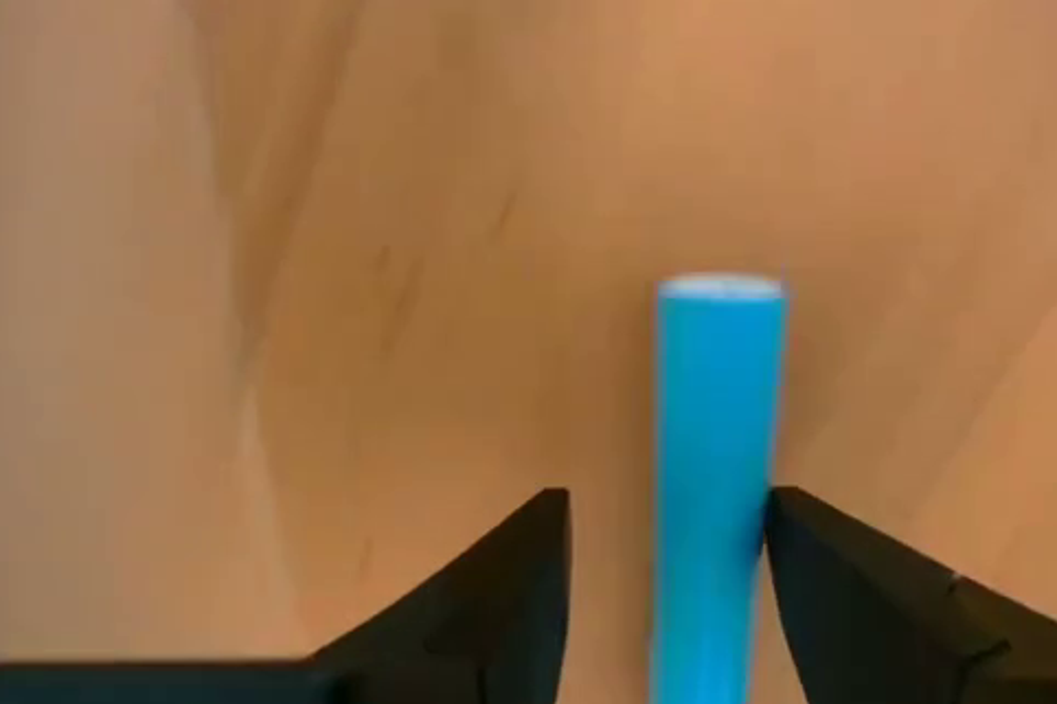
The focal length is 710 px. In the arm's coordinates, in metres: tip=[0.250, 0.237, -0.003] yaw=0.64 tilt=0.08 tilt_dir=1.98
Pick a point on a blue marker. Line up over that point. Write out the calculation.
Blue marker: pixel (720, 439)
Where the gripper would land: (676, 524)
Offset right in the image ~ 0.005 m
Offset up in the image ~ 0.015 m
Image right, in the arm's axes = (cos(yaw), sin(yaw)) = (cos(0.64), sin(0.64)) = (0.802, 0.597)
Image up, in the arm's axes = (-sin(yaw), cos(yaw)) = (-0.597, 0.802)
Move = offset right * image right + offset up * image up = 0.005 * (0.802, 0.597) + 0.015 * (-0.597, 0.802) = (-0.005, 0.015) m
New position = tip + move = (0.250, 0.237) + (-0.005, 0.015) = (0.245, 0.252) m
Distance to move = sqrt((-0.005)**2 + 0.015**2) = 0.016 m
Lined up before moving (within 0.02 m)? 0.016 < 0.02, so yes
